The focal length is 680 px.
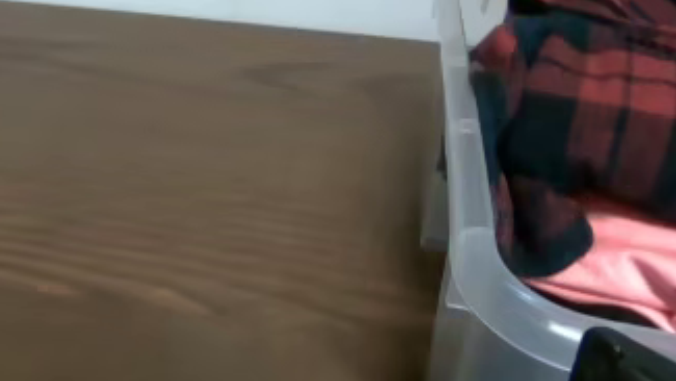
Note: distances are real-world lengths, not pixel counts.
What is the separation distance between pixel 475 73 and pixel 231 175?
0.653ft

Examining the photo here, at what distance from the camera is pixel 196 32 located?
57.7 cm

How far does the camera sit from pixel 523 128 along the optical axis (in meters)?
0.25

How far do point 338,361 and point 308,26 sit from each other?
37.2cm

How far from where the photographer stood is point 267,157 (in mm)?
440

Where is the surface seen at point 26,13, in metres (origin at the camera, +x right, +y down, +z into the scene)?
(-0.281, -0.159, 0.565)

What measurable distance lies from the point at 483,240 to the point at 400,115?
13.10 inches

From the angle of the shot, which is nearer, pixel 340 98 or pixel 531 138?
pixel 531 138

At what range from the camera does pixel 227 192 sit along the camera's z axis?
0.40 metres

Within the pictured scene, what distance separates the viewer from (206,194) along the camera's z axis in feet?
1.31

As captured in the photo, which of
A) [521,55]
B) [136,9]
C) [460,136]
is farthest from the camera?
[136,9]

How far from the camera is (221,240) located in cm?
36.8

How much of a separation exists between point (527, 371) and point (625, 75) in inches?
4.84

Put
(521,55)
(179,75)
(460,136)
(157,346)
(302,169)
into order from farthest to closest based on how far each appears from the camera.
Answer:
(179,75)
(302,169)
(157,346)
(521,55)
(460,136)

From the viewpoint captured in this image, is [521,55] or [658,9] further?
[658,9]

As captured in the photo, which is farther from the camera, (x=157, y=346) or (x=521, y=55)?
(x=157, y=346)

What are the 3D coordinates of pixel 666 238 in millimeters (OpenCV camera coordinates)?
(110, 15, 251)

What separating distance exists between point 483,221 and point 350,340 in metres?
0.16

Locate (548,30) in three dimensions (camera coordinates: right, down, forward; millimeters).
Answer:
(78, -61, 265)

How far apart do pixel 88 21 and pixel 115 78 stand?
0.369 feet

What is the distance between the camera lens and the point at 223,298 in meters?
0.34

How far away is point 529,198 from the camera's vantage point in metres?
0.26

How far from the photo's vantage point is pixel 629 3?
13.26 inches
